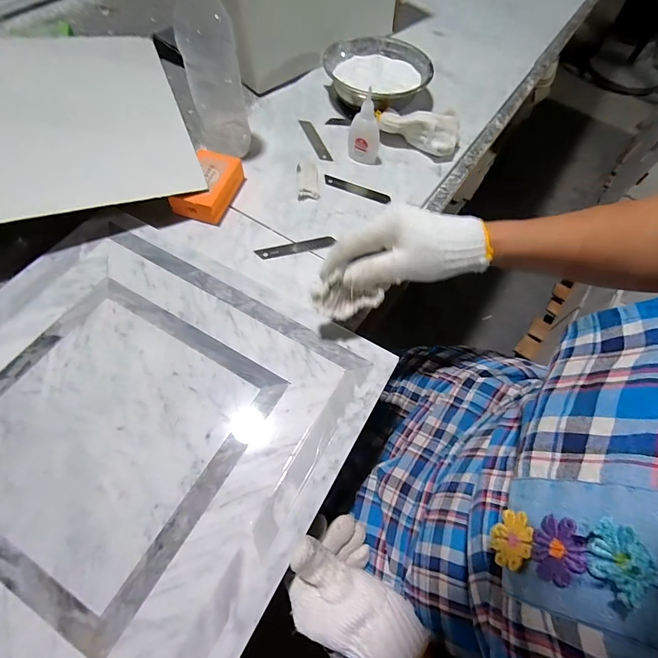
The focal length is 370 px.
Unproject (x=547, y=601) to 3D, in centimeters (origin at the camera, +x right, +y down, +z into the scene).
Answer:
(8.7, 10.9, 14.6)

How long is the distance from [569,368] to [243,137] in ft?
1.648

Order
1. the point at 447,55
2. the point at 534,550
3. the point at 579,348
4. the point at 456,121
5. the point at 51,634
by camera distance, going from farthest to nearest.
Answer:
the point at 447,55 > the point at 456,121 > the point at 51,634 > the point at 579,348 > the point at 534,550

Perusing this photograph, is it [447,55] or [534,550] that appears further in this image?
[447,55]

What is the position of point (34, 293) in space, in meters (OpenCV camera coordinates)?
(-0.316, -0.038, 0.394)

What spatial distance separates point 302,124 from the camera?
575mm

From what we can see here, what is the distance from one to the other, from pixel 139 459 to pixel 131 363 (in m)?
0.095

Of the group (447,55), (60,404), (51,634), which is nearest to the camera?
(51,634)

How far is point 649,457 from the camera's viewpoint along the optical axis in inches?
5.86

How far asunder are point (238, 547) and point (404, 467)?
0.170 metres

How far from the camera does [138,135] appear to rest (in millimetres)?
524

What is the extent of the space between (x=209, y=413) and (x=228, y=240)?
0.218 m

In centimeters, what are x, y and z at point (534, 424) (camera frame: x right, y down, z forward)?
(11.1, 5.2, 19.9)

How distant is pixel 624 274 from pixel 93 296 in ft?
1.719

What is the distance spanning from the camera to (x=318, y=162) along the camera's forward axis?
528 millimetres

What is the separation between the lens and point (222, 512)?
11.87 inches

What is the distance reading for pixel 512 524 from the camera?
0.578 feet

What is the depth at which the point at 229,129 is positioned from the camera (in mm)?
526

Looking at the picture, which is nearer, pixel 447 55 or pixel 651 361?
pixel 651 361

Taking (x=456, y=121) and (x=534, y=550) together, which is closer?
(x=534, y=550)

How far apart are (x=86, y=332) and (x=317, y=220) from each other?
0.292 metres

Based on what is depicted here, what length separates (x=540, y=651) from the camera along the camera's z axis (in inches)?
5.79

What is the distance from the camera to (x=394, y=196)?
0.499 m
